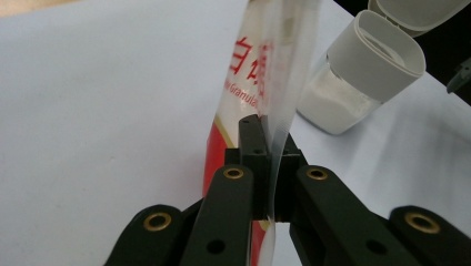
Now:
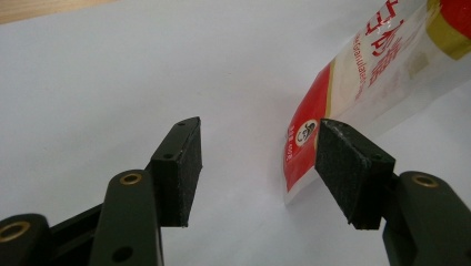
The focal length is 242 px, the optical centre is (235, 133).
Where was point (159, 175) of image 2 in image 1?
on the gripper
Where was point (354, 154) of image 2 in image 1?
on the gripper
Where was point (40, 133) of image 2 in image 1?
out of view
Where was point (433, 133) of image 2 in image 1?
[358, 191]
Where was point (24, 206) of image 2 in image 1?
out of view
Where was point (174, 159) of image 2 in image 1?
on the gripper
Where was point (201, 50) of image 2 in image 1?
[69, 120]
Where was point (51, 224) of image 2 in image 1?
out of view
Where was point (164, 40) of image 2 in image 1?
[3, 110]
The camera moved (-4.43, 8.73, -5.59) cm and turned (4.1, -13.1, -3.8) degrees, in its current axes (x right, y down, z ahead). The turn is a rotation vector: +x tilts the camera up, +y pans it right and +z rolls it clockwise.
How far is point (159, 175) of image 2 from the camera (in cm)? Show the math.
In image 1: it moves with the camera, so can't triangulate
Depth ≈ 7.4 cm
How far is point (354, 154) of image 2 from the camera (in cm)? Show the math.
In image 1: it moves with the camera, so can't triangulate
Depth ≈ 7.8 cm
